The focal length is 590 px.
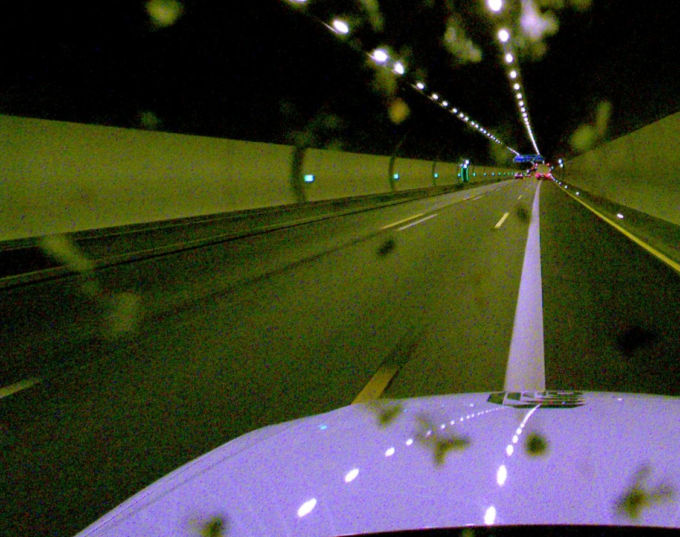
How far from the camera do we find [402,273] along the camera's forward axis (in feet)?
30.8

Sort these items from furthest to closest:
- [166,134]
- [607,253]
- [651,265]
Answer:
[166,134] > [607,253] > [651,265]

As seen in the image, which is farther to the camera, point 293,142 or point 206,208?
point 293,142

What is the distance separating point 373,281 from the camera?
29.2ft

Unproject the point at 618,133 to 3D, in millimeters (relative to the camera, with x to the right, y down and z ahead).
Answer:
(12145, -5717, 23457)

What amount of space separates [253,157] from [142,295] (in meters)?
20.0

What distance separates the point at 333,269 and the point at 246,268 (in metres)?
1.66

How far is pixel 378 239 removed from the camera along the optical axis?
48.1ft

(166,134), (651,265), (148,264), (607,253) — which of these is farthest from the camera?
(166,134)

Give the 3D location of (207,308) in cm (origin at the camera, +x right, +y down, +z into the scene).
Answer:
(-141, 41, 792)

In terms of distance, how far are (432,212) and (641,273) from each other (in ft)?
53.5

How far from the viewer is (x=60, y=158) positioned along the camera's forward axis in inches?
733

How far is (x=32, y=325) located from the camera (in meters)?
7.78

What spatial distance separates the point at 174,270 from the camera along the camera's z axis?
11461 mm

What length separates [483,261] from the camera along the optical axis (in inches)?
395

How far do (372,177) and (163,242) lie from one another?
34303 millimetres

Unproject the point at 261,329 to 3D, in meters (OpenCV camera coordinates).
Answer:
(-0.68, 0.58, 6.63)

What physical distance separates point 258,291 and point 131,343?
2.41 meters

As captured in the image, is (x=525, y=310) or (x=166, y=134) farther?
(x=166, y=134)

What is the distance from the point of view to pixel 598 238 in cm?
1233

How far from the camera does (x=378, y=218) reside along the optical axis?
2146cm

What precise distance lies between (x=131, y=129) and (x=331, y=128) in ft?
52.1

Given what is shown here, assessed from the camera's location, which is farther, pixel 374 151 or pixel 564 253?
pixel 374 151
